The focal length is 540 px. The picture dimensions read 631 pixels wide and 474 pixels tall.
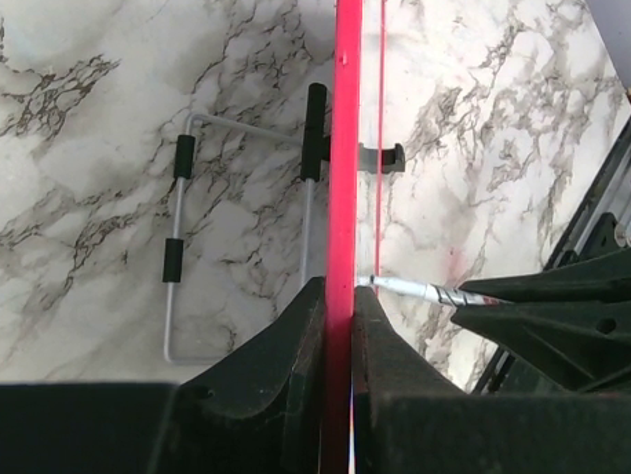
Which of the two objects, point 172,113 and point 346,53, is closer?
point 346,53

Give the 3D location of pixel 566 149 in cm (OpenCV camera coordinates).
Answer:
(28.8, -10.0, 59.5)

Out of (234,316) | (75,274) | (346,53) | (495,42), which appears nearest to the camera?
(346,53)

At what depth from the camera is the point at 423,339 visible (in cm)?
44.6

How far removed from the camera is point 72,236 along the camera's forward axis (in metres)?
0.30

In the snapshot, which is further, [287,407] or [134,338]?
[134,338]

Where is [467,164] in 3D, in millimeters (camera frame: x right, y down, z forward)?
(142, -67, 493)

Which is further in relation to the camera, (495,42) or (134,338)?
(495,42)

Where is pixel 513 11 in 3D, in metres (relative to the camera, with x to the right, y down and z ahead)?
(0.210, -0.240, 0.553)

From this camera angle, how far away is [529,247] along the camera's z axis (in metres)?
0.54

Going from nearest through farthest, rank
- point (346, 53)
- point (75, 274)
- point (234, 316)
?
point (346, 53)
point (75, 274)
point (234, 316)

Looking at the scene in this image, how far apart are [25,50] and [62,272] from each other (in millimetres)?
119

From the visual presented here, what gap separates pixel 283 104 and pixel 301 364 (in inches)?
12.45

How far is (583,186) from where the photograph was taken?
608 millimetres

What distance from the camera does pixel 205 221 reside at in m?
0.34

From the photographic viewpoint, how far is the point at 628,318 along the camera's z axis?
233mm

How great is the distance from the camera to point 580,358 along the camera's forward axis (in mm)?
271

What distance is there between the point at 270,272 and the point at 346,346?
27.4 cm

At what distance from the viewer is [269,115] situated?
377mm

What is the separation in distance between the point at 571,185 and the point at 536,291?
37.5 centimetres

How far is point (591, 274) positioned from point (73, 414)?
27.1 cm

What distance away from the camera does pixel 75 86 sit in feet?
1.01

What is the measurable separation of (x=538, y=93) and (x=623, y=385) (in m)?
0.40
